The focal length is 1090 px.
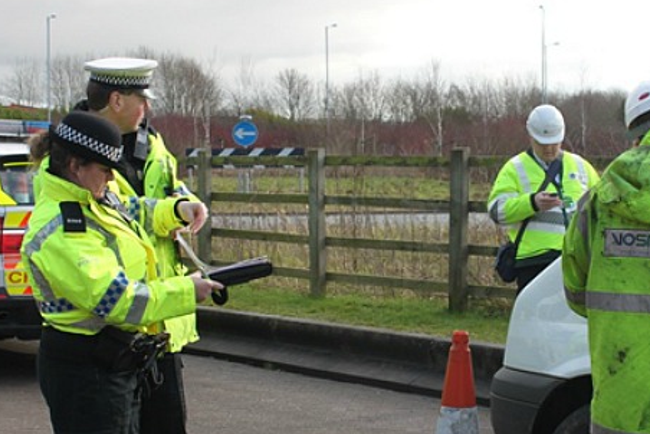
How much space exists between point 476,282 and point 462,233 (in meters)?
0.65

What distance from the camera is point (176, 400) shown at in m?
4.73

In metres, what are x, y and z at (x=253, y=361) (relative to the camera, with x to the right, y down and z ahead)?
(-0.62, 1.26, 9.57)

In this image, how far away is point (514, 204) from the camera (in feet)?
21.8

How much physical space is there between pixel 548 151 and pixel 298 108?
149 ft

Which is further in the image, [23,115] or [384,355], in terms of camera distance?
[23,115]

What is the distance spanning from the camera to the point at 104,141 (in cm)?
393

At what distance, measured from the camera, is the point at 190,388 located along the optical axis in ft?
27.9

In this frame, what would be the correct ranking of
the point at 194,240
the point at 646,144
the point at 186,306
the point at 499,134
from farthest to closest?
the point at 499,134 > the point at 194,240 > the point at 186,306 > the point at 646,144

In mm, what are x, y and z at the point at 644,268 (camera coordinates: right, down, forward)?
(914, 145, 3071)

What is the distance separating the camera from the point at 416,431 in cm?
710

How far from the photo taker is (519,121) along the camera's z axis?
39402 millimetres

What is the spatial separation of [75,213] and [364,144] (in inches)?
1280

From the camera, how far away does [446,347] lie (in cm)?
851

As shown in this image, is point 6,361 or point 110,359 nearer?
point 110,359

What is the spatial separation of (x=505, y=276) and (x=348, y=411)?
161 cm

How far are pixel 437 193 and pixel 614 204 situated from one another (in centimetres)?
777

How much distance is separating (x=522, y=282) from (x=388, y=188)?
15.0ft

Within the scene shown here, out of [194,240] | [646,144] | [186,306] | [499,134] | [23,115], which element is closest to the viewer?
[646,144]

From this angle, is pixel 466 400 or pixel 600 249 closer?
pixel 600 249

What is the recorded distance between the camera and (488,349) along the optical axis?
8145mm

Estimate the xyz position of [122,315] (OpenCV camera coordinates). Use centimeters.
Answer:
(-69, 34, 378)

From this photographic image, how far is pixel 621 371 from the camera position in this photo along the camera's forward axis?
122 inches
